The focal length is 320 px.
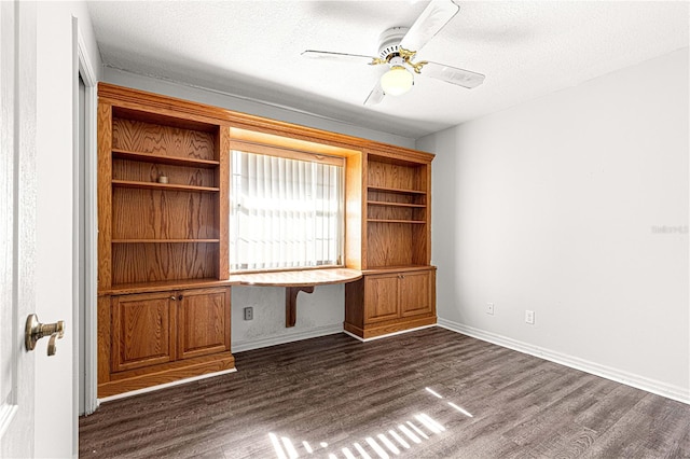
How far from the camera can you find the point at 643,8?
1.91 meters

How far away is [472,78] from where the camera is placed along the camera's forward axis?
7.29 ft

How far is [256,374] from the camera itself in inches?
105

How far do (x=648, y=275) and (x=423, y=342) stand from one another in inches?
78.7

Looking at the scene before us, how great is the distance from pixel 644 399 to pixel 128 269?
4039 millimetres

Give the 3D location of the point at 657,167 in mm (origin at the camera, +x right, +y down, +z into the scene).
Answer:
(2370, -471, 2449)

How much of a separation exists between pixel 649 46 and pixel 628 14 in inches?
22.6

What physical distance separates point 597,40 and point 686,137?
3.15 ft

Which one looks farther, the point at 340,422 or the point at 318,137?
the point at 318,137

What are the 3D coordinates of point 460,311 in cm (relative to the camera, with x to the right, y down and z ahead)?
(140, 100, 390)

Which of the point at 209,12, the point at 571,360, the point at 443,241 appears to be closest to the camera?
the point at 209,12

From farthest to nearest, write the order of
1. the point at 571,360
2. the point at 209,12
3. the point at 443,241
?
the point at 443,241, the point at 571,360, the point at 209,12

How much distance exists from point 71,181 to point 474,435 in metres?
2.50

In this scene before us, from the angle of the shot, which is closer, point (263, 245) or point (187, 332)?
point (187, 332)

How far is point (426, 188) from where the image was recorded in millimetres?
4242

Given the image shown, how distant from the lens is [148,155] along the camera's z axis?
2.53m

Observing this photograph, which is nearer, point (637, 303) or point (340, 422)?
point (340, 422)

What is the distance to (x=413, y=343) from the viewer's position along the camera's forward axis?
346 centimetres

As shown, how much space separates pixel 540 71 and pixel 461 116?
1.07 m

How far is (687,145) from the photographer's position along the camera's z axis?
2.32 m

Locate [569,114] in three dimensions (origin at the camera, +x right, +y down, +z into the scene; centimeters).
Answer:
(205, -105, 295)

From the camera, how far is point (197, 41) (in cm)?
226

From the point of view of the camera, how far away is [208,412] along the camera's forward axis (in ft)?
6.94
